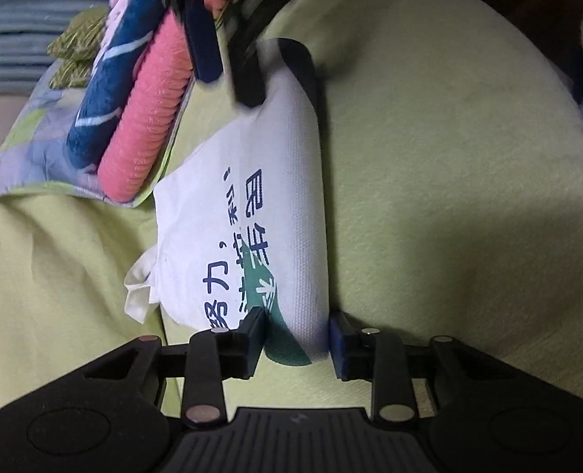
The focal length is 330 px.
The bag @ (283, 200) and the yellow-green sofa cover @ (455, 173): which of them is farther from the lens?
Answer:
the bag
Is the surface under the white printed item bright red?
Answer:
No, it's yellow-green.
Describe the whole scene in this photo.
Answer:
A white item with dark and green line drawings, which looks like a bag or a folded cloth, lies on a yellow-green fabric surface, with the black fingers of a gripper at the bottom edge. Behind it are rolled or folded textiles in pink and dark blue, along with patterned fabric. Blurry dark shapes show near the top.
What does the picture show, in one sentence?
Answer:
It shows a close-up of a gripper's black fingers at a white printed fabric-like item lying on a yellow-green surface, with colourful textiles behind.
